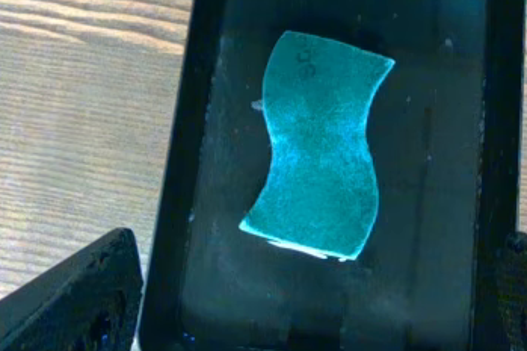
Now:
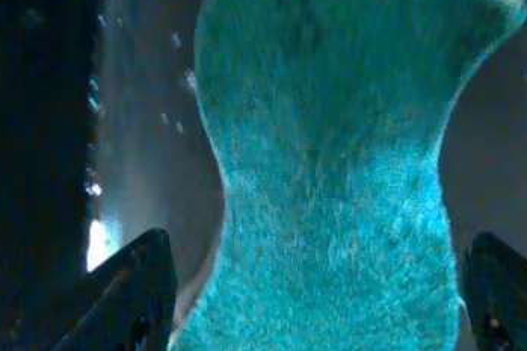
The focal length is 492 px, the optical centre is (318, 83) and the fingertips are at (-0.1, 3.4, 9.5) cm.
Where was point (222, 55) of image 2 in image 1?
[275, 82]
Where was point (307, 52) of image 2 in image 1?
[310, 78]
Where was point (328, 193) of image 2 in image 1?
[319, 133]
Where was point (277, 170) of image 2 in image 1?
[297, 130]
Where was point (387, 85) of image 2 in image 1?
[341, 91]
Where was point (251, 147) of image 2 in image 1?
[286, 122]
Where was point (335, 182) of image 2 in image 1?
[322, 129]
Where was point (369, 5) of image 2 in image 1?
[334, 60]
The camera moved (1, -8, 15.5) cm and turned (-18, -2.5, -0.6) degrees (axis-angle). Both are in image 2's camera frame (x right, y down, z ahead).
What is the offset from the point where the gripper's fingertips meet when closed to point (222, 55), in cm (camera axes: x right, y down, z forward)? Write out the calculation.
In image 1: (275, 82)
Lens distortion: small
With the camera's turn undone = (275, 82) rotated by (18, 2.5, 0.6) degrees = (296, -78)
Disparity in y = -78 - 55 = -133 px
Pixels from centre = -78 - 83 = -161 px
Depth = (focal length × move down - pixels from centre × move ahead) / disparity = (492 × (-8) - (-161) × 15.5) / (-133) = (-3936 - (-2495.5)) / (-133) = -1440.5 / (-133) = 10.8 cm
Right of the camera = (x - centre x) × depth / focal length = (222 - 318) × 10.8 / 492 = -2.1 cm
Down from the camera = (y - centre y) × depth / focal length = (55 - 83) × 10.8 / 492 = -0.6 cm
Offset = (right, down, depth) - fingertips = (-2.1, -0.6, 10.8) - (-0.1, 3.4, 9.5) = (-2.0, -4.0, 1.3) cm
Between the fingers? no
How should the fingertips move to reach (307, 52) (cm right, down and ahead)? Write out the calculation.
In image 1: (310, 78)
Lens distortion: small
With the camera's turn undone = (310, 78) rotated by (18, 2.5, 0.6) degrees = (333, -82)
Disparity in y = -82 - 52 = -134 px
Pixels from centre = -82 - 83 = -165 px
Depth = (focal length × move down - pixels from centre × move ahead) / disparity = (492 × (-8) - (-165) × 15.5) / (-134) = (-3936 - (-2557.5)) / (-134) = -1378.5 / (-134) = 10.3 cm
Right of the camera = (x - centre x) × depth / focal length = (307 - 318) × 10.3 / 492 = -0.2 cm
Down from the camera = (y - centre y) × depth / focal length = (52 - 83) × 10.3 / 492 = -0.6 cm
Offset = (right, down, depth) - fingertips = (-0.2, -0.6, 10.3) - (-0.1, 3.4, 9.5) = (-0.1, -4.0, 0.8) cm
Between the fingers? no
